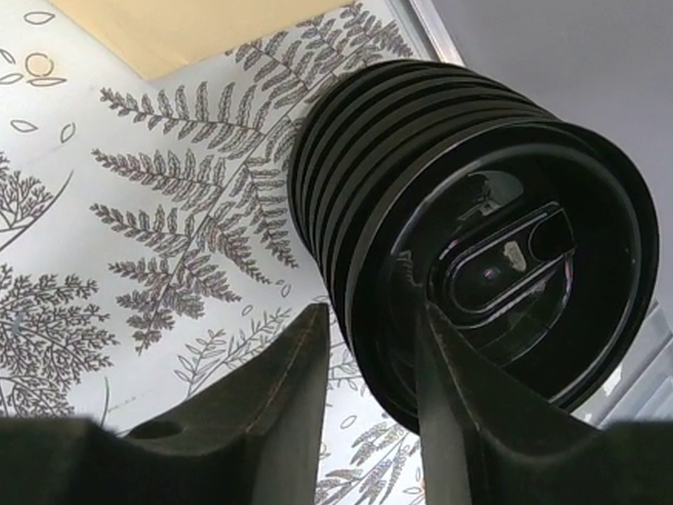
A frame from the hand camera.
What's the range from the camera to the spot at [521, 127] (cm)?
It's roughly 14.0 cm from the lens.

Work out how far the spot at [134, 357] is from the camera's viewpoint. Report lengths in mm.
Somewhere near 221 mm.

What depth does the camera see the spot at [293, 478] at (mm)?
Approximately 88 mm.

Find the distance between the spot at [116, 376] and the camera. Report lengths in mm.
It's roughly 219 mm from the lens.

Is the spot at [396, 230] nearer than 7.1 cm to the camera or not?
no

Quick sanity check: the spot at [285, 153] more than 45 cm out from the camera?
no

